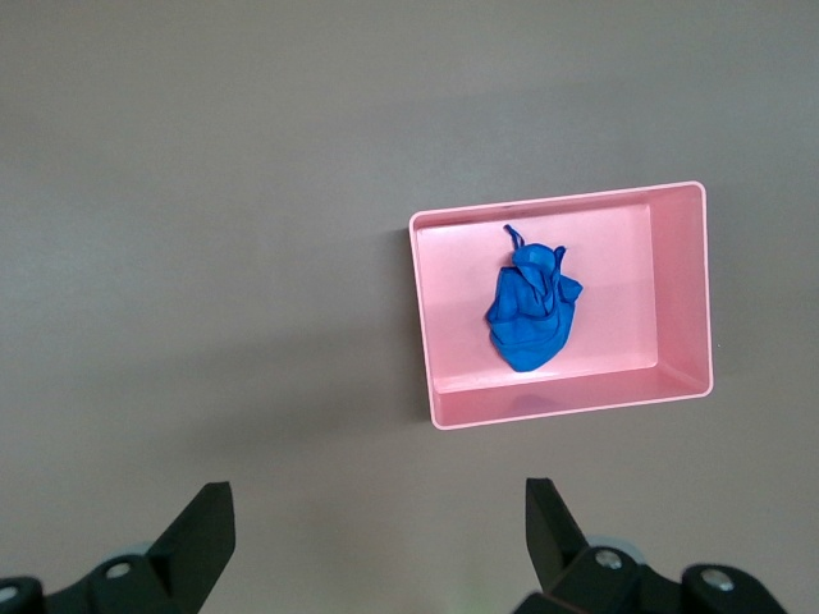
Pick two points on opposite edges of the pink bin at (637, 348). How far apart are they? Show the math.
Actual span ≈ 34.0 cm
Edge pixels: (421, 321), (706, 290)
Span in pixels = √((706 − 421)² + (321 − 290)²) = 287 px
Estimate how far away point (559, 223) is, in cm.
63.3
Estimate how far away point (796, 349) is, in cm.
66.4
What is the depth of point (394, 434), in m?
0.67
